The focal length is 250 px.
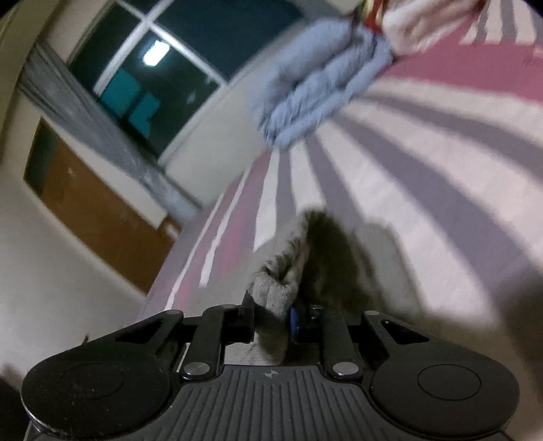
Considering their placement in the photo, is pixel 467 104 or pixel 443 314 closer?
pixel 443 314

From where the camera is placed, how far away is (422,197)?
225mm

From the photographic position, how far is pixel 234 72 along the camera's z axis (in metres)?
1.442

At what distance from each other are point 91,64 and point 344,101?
6.745 ft

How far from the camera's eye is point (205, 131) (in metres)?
1.613

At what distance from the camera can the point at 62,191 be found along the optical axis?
1748 mm

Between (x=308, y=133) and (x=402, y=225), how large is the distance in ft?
1.955

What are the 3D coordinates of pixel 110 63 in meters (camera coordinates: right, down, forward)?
(-1.258, -1.330, 1.310)

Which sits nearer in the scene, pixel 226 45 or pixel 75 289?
pixel 226 45

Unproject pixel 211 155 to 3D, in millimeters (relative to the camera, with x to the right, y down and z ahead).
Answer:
(-431, -568, 1687)

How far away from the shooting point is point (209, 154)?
168.8 cm

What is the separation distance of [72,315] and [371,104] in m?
2.540

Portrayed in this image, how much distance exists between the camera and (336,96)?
68.6cm

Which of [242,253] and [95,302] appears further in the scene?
[95,302]

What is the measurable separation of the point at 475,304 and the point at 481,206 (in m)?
0.089

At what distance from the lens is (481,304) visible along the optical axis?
120mm

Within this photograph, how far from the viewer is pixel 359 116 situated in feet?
1.670

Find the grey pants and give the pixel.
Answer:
[278, 289]
